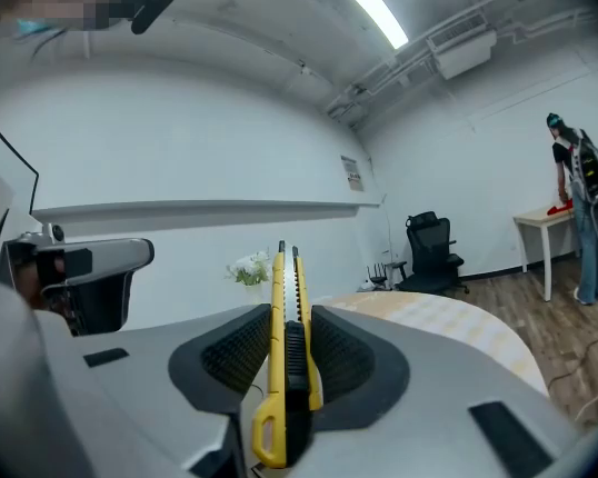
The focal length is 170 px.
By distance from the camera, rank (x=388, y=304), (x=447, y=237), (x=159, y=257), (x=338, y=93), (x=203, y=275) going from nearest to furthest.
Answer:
(x=388, y=304) → (x=159, y=257) → (x=203, y=275) → (x=447, y=237) → (x=338, y=93)

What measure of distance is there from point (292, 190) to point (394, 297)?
1.168m

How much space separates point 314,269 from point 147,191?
1474 millimetres

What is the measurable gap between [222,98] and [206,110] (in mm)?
264

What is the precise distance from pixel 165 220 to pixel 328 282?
1531mm

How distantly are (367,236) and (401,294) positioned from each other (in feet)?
5.607

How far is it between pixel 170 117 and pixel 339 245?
2.018 m

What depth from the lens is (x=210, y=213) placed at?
1134 mm

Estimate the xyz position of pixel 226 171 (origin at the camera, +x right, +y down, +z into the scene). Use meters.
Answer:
(-0.534, -0.489, 1.102)

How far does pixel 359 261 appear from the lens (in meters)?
2.084

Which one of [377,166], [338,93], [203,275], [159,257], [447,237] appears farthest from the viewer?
[377,166]

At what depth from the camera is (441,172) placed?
1788 mm

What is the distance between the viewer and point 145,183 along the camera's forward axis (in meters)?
0.754

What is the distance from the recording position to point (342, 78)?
170.9 cm

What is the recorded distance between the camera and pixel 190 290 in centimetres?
96.1

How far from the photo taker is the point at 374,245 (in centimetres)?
226.5

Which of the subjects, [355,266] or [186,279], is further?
[355,266]

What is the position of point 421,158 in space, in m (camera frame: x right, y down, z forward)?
(1.792, -1.138, 1.945)

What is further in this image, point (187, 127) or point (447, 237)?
point (447, 237)

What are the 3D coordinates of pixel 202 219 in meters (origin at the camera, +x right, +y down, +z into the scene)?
(-0.692, -0.133, 1.093)

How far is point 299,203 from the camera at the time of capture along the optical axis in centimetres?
158.9

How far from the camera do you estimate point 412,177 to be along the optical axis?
6.916 feet

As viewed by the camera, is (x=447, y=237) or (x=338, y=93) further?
(x=338, y=93)
